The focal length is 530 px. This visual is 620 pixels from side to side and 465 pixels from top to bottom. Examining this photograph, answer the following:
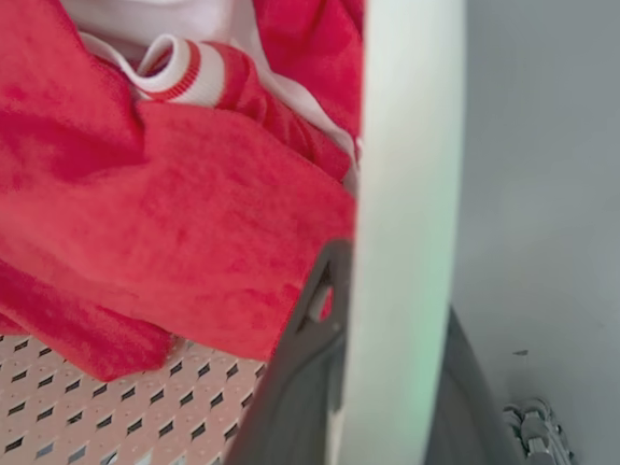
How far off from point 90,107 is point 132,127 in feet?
0.039

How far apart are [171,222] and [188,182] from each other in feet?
0.041

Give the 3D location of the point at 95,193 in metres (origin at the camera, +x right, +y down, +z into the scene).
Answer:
(-0.061, -0.011, 0.158)

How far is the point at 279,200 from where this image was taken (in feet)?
0.526

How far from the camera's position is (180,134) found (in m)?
0.157

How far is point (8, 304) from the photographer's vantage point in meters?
0.219

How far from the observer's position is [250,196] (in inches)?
6.30

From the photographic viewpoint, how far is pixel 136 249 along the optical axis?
0.526 feet

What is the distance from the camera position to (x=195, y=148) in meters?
0.158

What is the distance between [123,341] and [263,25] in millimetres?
132

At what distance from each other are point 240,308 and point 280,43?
8.7 cm

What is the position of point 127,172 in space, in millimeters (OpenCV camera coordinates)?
(-52, -17, 158)

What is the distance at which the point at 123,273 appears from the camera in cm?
16.3

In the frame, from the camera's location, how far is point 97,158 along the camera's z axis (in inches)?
6.37

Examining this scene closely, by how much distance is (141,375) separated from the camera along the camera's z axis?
0.223 meters

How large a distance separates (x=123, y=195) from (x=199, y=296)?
0.121ft

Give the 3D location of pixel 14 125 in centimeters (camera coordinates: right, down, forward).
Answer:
(-8.3, -3.0, 15.6)

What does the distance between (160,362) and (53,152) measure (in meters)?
0.099
